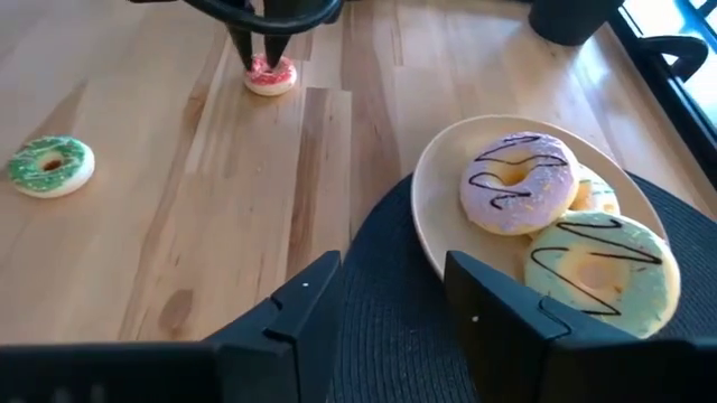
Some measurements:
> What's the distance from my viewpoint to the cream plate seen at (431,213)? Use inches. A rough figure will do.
11 in
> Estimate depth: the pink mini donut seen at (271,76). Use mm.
335 mm
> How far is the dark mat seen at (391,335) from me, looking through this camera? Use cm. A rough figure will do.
24 cm
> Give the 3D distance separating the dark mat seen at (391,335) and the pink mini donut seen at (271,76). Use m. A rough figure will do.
0.25 m
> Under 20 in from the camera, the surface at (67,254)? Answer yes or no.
yes
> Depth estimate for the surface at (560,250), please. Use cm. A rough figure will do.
24 cm
